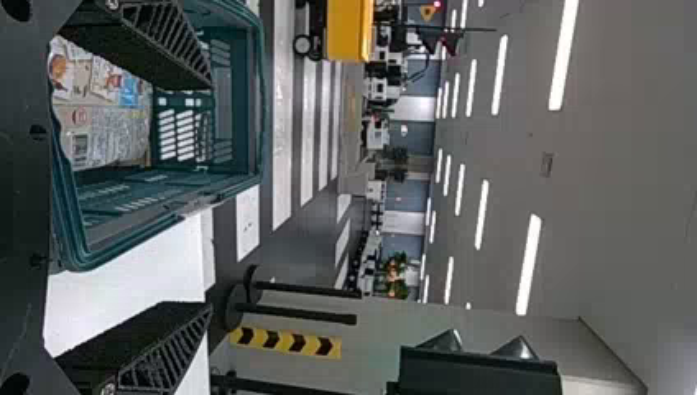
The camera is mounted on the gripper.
From the packet seen at x=102, y=124 to the spot at pixel x=401, y=145 it is 36.8 feet.
Between the spot at pixel x=540, y=264 and the spot at pixel x=480, y=37, the object deeper in the scene is the spot at pixel x=480, y=37.
The packet seen at x=102, y=124 lies at roughly 1.1 feet from the camera.
Compared with the spot at pixel x=119, y=142, the spot at pixel x=278, y=27 is farther from the lens by 8.5 feet.
The camera is separated from the spot at pixel x=401, y=145 by 37.1 feet.
The estimated distance from the spot at pixel x=119, y=142 to the spot at pixel x=278, y=27 is 9.7 feet.
The camera sees the crate seen at x=222, y=193 at a depth of 1.2 feet.
For the spot at pixel x=176, y=285 versus the spot at pixel x=479, y=257, the deeper object is the spot at pixel x=479, y=257.
